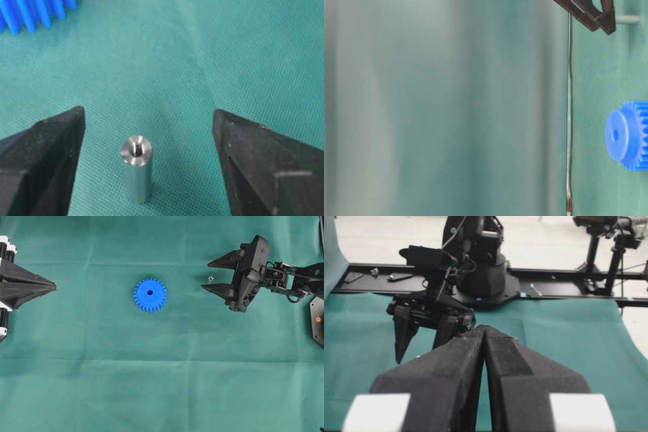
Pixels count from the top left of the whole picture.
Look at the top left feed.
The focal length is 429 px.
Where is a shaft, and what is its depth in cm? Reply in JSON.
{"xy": [137, 167], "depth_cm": 16.1}
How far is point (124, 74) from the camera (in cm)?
23.0
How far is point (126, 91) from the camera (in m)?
0.225
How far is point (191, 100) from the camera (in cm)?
22.3
